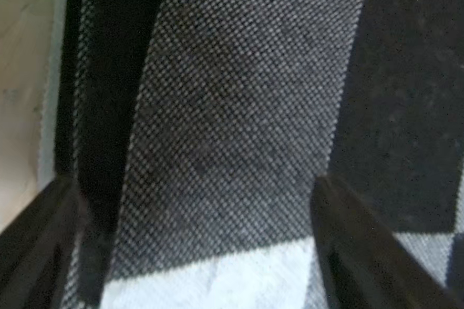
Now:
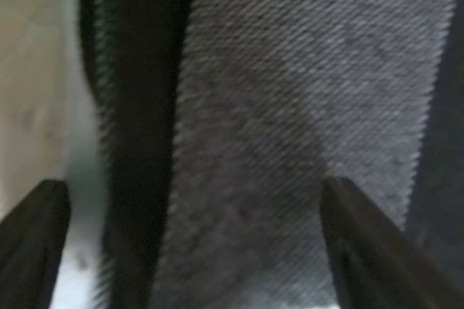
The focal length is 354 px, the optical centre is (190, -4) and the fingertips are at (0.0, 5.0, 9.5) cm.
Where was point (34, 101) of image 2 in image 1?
[23, 79]
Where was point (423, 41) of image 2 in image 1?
[340, 32]
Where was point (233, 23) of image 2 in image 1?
[194, 14]
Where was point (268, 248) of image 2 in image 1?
[221, 200]
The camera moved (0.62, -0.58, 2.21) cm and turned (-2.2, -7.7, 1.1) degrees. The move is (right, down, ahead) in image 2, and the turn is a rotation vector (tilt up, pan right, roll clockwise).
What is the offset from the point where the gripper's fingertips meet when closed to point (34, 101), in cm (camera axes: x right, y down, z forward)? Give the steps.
Same point in image 1: (23, 79)
Lens distortion: small
Without the rotation = (23, 79) rotated by (2.2, 7.7, -1.1) degrees = (80, 63)
Disparity in x = 80 - 34 = 46 px
Pixels from centre = 80 - 190 = -110 px
Depth = (focal length × move right - pixels from centre × move ahead) / disparity = (354 × 0.62 - (-110) × 2.21) / 46 = (219.48 - (-243.1)) / 46 = 462.58 / 46 = 10.1 cm
Right of the camera ≈ -4.4 cm
Down from the camera ≈ 2.8 cm
Offset = (right, down, depth) - fingertips = (-4.4, 2.8, 10.1) - (0.0, 5.0, 9.5) = (-4.4, -2.2, 0.6) cm
Between the fingers? no
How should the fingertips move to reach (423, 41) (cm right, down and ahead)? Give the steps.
Same point in image 1: (340, 32)
Lens distortion: small
Without the rotation = (340, 32) rotated by (2.2, 7.7, -1.1) degrees = (400, 17)
Disparity in y = 17 - 41 = -24 px
Pixels from centre = 17 - (-4) = 21 px
Depth = (focal length × move down - pixels from centre × move ahead) / disparity = (354 × (-0.58) - 21 × 2.21) / (-24) = (-205.32 - 46.41) / (-24) = -251.73 / (-24) = 10.5 cm
Right of the camera = (x - centre x) × depth / focal length = (423 - 190) × 10.5 / 354 = 6.9 cm
Down from the camera = (y - centre y) × depth / focal length = (41 - (-4)) × 10.5 / 354 = 1.3 cm
Offset = (right, down, depth) - fingertips = (6.9, 1.3, 10.5) - (0.0, 5.0, 9.5) = (6.9, -3.7, 1.0) cm
Between the fingers? no
